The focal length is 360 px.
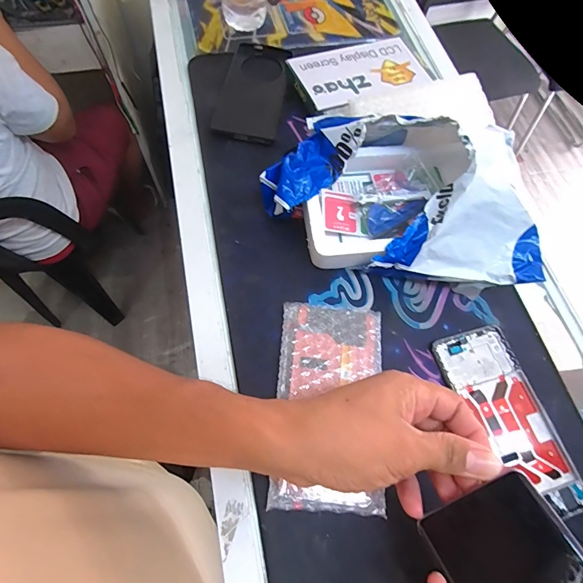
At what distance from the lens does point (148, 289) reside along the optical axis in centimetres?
136.9

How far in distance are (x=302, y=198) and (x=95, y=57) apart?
98.3 centimetres

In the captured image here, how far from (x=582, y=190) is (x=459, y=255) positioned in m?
2.125

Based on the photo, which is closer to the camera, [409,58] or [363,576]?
[363,576]

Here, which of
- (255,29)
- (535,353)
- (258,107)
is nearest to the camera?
(535,353)

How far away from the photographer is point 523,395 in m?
0.332

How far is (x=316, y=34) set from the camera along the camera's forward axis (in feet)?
1.718

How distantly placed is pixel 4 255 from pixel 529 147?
2.341 metres

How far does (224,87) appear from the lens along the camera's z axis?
0.464m

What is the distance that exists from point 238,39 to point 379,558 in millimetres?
612

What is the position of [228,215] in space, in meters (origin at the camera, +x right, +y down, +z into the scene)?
(-0.068, -0.082, 0.392)

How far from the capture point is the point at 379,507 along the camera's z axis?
278 millimetres

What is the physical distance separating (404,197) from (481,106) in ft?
0.603

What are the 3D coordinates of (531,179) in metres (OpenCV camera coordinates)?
(1.241, -0.582, 1.886)

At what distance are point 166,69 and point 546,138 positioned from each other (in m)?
2.207

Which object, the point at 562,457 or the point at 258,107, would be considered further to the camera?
the point at 258,107

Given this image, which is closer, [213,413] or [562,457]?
[213,413]

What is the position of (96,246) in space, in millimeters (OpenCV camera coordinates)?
(-717, -166, 1339)

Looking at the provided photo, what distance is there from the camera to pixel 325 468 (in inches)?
8.17

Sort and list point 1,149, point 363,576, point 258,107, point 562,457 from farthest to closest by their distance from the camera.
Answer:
1. point 1,149
2. point 258,107
3. point 562,457
4. point 363,576

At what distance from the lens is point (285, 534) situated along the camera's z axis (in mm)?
278

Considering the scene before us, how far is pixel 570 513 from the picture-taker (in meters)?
0.291

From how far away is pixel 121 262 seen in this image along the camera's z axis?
1.369 m
